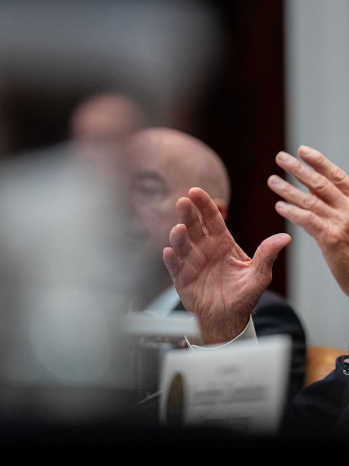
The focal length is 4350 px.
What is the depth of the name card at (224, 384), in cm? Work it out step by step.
Endpoints: (160, 382), (289, 382)
True span: about 12.3 cm
Apparent span = 289 - 160 = 129 px
Distance = focal length * true span / apparent span = 4350 * 12.3 / 129 = 414.8 cm
